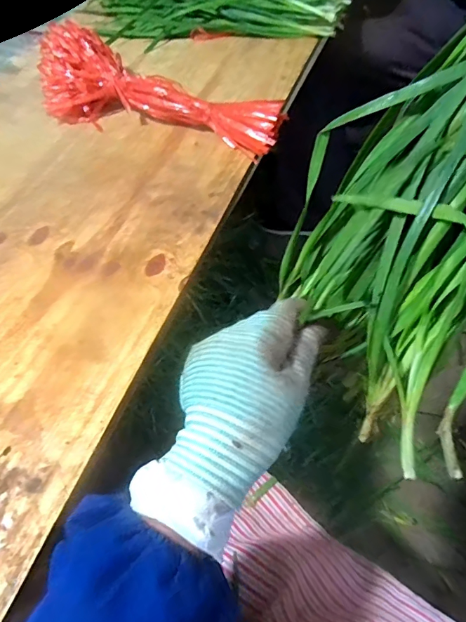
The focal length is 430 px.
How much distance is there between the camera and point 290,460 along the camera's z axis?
871 mm

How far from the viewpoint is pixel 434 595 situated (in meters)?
0.76

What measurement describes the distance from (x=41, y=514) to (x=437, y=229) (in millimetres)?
303

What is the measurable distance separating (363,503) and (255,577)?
0.55 m

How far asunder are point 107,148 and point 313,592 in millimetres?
514

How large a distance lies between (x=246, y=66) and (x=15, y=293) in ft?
1.51

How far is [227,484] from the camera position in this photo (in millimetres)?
234

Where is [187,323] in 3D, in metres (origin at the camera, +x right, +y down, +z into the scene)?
(-0.112, 0.032, 1.043)

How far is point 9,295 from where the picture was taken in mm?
397

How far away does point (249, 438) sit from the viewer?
0.782ft

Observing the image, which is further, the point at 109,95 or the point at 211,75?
the point at 211,75

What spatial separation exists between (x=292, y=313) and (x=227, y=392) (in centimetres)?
6.4

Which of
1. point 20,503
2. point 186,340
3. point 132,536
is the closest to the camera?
point 132,536

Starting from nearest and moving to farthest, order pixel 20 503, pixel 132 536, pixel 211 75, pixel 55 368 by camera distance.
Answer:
pixel 132 536 → pixel 20 503 → pixel 55 368 → pixel 211 75

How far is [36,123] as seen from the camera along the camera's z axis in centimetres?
55.9

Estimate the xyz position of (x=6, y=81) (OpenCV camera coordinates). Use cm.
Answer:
(-33.7, -34.2, 63.9)

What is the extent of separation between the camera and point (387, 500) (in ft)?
2.74

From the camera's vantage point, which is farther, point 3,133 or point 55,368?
point 3,133

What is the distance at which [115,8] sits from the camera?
74.0cm

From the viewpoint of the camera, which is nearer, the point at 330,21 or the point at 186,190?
the point at 186,190

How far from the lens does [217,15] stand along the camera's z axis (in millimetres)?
670

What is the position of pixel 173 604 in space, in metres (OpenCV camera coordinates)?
(-0.026, 0.131, 0.192)

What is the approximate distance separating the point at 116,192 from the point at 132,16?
41.6cm
